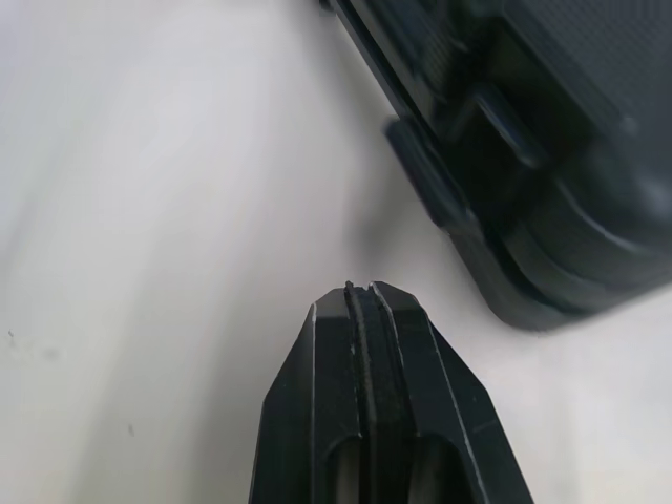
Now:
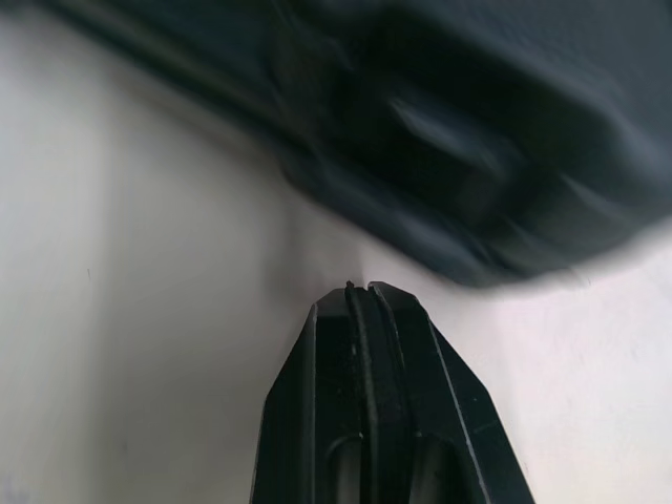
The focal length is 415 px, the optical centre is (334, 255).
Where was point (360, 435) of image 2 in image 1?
on the gripper
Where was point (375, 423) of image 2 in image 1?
on the gripper
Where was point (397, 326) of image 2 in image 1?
on the gripper
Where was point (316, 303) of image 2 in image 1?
on the gripper
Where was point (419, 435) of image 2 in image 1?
on the gripper
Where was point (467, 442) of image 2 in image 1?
on the gripper
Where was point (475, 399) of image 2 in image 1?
on the gripper
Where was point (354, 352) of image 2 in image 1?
on the gripper
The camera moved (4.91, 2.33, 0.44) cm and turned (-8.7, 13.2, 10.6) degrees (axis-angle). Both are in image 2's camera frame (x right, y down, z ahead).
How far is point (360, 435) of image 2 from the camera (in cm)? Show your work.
In image 1: it moves with the camera, so can't triangulate
Estimated depth ≈ 5.6 cm
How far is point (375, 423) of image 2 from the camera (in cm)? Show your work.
In image 1: it moves with the camera, so can't triangulate
Estimated depth ≈ 5.7 cm
